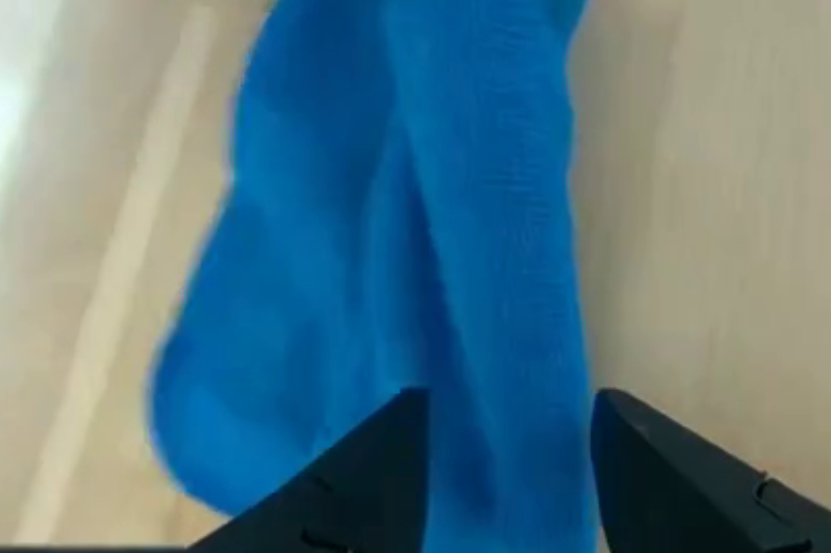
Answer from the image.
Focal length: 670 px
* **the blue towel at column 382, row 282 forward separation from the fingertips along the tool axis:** 2.7cm
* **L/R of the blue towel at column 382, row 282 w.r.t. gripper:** left
